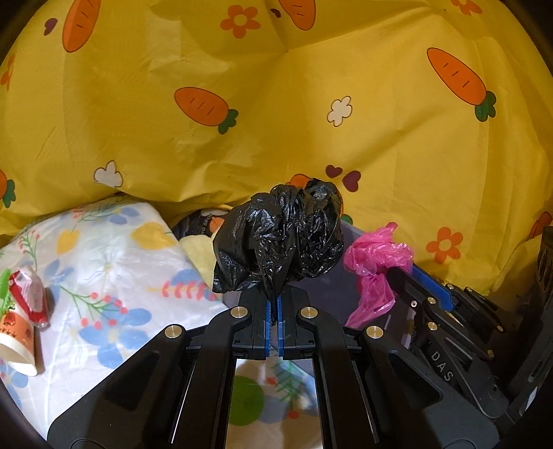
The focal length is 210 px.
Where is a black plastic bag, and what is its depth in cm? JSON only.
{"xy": [283, 236], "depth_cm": 10.5}
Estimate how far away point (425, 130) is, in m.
0.29
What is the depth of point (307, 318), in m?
0.07
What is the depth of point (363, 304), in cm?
15.0
